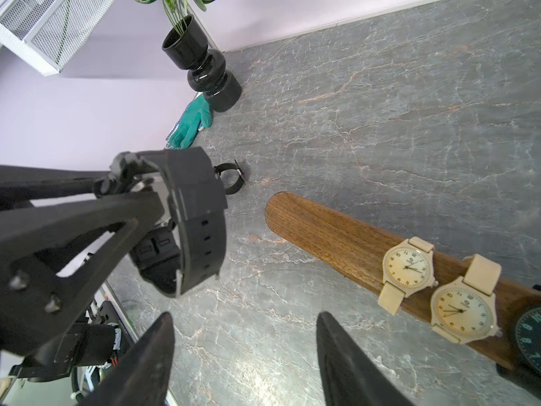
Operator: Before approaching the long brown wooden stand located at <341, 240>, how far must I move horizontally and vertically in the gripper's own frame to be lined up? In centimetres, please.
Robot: 9.1 cm right; 4.2 cm down
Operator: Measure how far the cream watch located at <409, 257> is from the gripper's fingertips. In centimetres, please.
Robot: Approximately 15.0 cm
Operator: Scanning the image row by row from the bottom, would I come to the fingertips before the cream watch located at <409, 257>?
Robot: Yes
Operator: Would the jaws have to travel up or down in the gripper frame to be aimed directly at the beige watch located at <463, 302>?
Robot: Down
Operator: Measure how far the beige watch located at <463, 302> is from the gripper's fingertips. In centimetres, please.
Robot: Approximately 15.6 cm
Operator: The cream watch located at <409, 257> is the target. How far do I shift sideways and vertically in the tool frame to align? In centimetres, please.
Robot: 12.6 cm right; 2.8 cm down
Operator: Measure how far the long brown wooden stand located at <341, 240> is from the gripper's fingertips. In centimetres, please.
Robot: Approximately 15.1 cm
